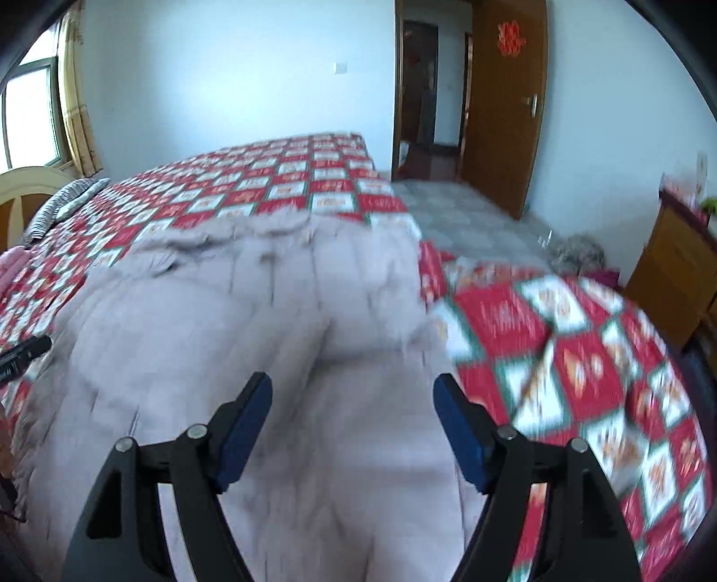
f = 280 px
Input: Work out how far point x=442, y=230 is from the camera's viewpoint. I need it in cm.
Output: 158.1 centimetres.
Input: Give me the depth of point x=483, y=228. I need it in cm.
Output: 162.6 centimetres.
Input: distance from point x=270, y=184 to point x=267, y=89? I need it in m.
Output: 1.715 metres.
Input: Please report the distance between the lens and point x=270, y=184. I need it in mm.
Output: 577 millimetres.
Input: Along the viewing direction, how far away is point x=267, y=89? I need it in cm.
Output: 153.3 centimetres.
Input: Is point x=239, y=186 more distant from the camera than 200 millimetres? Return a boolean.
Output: True
